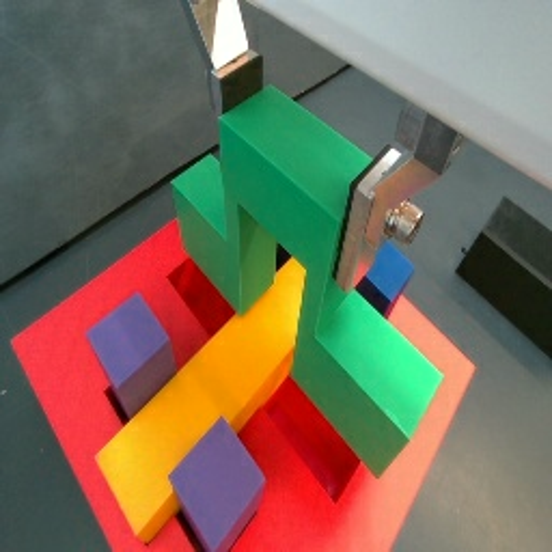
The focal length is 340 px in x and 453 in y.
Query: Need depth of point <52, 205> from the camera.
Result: 308 millimetres
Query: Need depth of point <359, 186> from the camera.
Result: 104 millimetres
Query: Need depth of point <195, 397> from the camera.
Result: 184 millimetres
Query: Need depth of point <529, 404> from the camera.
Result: 299 millimetres
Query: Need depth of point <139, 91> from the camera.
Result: 347 millimetres
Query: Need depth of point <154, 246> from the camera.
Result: 266 millimetres
